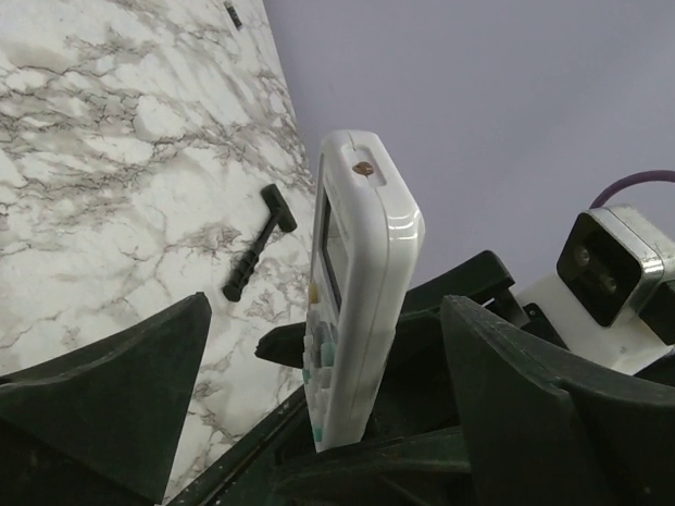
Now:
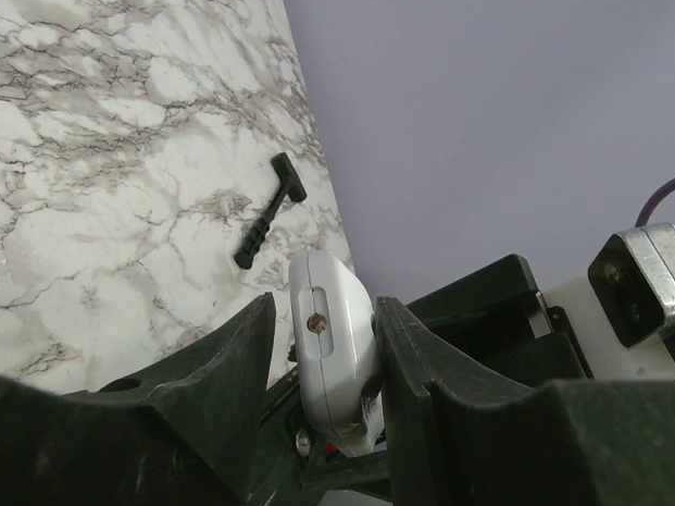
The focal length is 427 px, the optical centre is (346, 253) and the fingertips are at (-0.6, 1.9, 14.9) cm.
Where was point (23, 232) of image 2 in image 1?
[4, 274]
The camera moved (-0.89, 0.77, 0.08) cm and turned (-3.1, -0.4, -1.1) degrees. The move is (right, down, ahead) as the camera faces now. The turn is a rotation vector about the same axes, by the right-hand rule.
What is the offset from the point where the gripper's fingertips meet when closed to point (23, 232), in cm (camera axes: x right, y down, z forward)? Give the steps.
Match in image 1: (4, 274)
Lens distortion: small
With the camera's turn undone = (4, 274) rotated by (3.1, 0.4, 1.1) degrees = (9, 244)
Shift in x = 9 − 23 = -14 px
Pixels from centre = 9 − 346 = -337 px
Depth = (focal length × move right − pixels from centre × move ahead) ÷ shift = (427 × (-0.89) − (-337) × 0.08) ÷ (-14) = (-380.03 − (-26.96)) ÷ (-14) = -353.07 ÷ (-14) = 25.2 cm
Right of the camera ≈ -19.3 cm
Down from the camera ≈ -1.3 cm
Offset = (right, down, depth) − fingertips = (-19.3, -1.3, 25.2) − (-0.6, 1.9, 14.9) = (-18.7, -3.2, 10.3) cm
Between the fingers? no
